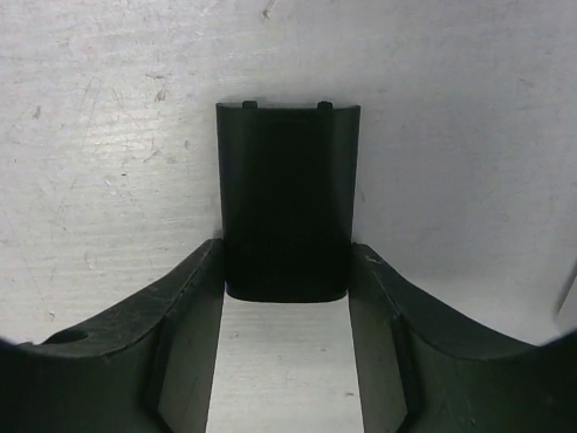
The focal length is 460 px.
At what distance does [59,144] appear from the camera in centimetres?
13.5

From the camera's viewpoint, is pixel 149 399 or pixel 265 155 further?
pixel 265 155

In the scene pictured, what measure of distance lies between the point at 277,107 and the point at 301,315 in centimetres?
7.5

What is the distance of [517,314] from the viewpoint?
0.527ft

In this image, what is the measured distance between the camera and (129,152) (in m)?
0.135

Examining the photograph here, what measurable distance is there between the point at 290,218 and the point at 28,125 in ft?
0.263

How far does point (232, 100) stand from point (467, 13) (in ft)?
0.214

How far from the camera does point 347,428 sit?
0.193 meters

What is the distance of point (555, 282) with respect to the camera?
0.502 feet

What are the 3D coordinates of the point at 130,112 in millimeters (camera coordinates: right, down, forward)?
(-45, -29, 129)

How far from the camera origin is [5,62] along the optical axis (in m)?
0.123

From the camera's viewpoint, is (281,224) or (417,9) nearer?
(417,9)

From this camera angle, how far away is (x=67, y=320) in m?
0.169

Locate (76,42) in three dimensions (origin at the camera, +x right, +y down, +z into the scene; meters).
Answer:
(-0.056, -0.046, 0.120)

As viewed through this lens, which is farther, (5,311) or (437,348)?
(5,311)

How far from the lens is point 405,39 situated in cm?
11.7

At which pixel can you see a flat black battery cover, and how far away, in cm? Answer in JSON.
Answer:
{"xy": [287, 191], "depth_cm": 13.1}

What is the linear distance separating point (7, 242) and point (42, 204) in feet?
0.071
